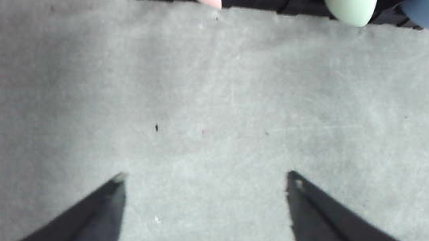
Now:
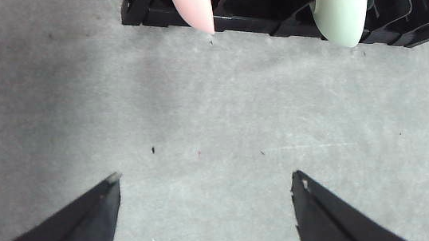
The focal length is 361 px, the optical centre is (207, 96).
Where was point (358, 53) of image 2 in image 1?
[366, 34]
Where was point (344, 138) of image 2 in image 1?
[350, 120]
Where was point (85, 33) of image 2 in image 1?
[88, 6]
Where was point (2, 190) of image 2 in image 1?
[4, 164]
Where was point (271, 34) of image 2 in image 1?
[278, 12]
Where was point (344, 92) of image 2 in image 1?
[351, 73]
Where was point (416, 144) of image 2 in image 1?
[421, 127]
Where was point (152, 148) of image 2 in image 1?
[156, 126]
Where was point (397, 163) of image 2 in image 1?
[401, 146]
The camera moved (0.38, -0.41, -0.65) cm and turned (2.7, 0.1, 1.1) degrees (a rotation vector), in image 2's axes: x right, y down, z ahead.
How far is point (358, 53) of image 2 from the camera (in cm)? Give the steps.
Same point in image 1: (366, 34)
Lens distortion: small
Corrected for the turn = (366, 34) rotated by (-2.7, -0.1, -1.1) degrees = (363, 48)
Disparity in x = 363 − 358 = 5 px, too small to triangulate
Depth by eye ≈ 44.8 cm
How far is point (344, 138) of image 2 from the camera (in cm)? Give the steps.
Same point in image 1: (350, 120)
Lens distortion: small
Corrected for the turn = (350, 120) rotated by (-2.7, -0.1, -1.1) degrees = (350, 134)
Disparity in x = 350 − 344 = 6 px, too small to triangulate
Depth by eye ≈ 40.4 cm
